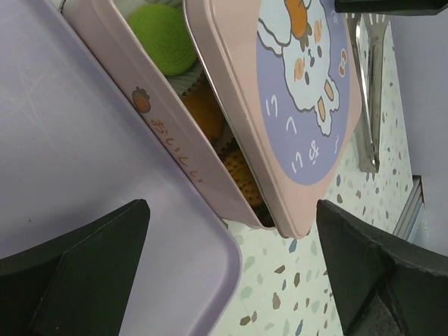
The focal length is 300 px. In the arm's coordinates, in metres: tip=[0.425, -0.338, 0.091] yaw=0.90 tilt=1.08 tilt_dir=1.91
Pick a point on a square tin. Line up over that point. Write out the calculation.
Square tin: pixel (114, 71)
Going straight down, the gripper lands at: (158, 192)
Offset right in the image: about -0.037 m
Offset up in the image: about 0.070 m
Image right, in the arm's axes = (cos(yaw), sin(yaw)) = (cos(0.90), sin(0.90)) = (0.622, 0.783)
Image up, in the arm's axes = (-sin(yaw), cos(yaw)) = (-0.783, 0.622)
Move = offset right * image right + offset up * image up = -0.037 * (0.622, 0.783) + 0.070 * (-0.783, 0.622) = (-0.078, 0.015) m
New position = tip + move = (0.425, -0.338) + (-0.078, 0.015) = (0.347, -0.323) m
Distance to move = sqrt((-0.078)^2 + 0.015^2) = 0.079 m
Already lined up (within 0.02 m)? 0.079 >= 0.02, so no
